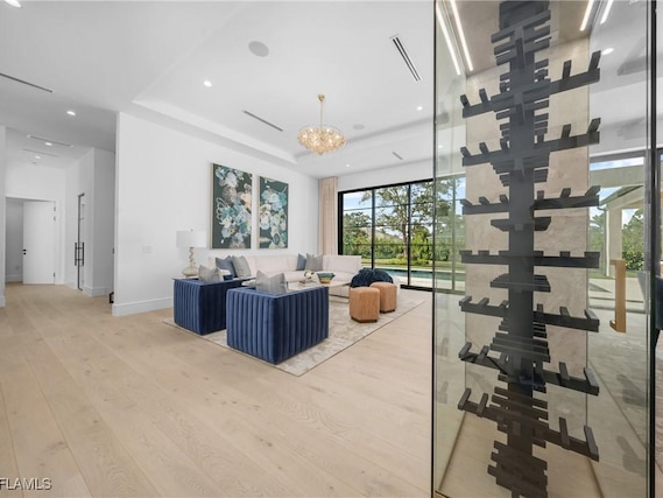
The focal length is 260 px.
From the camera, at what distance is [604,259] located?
3.26 feet

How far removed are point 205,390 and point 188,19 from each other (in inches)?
124

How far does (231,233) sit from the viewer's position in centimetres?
565

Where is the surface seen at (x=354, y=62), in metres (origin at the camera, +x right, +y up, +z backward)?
(0.29, 2.20, -3.03)

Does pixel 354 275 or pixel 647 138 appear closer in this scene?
pixel 647 138

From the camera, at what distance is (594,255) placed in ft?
3.19

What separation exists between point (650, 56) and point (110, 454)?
9.54 ft

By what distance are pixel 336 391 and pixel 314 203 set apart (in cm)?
647

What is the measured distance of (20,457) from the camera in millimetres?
1467

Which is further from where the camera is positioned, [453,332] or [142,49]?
[142,49]

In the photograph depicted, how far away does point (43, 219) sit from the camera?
294 inches

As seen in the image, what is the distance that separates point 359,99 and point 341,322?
331 centimetres

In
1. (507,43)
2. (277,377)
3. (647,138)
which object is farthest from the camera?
(277,377)

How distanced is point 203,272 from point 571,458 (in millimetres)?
3766

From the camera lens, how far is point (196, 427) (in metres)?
1.65

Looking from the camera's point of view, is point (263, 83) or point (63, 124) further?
point (63, 124)

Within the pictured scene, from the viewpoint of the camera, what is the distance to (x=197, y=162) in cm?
506

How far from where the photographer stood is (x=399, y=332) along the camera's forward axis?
10.8 feet

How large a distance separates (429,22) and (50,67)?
13.4 ft

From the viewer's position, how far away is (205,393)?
2.01m

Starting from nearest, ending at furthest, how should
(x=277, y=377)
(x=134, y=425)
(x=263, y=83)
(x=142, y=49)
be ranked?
(x=134, y=425)
(x=277, y=377)
(x=142, y=49)
(x=263, y=83)

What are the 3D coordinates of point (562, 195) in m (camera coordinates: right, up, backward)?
(0.92, 0.21, -0.97)

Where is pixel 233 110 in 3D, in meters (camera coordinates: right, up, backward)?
(-1.56, 2.26, -4.29)
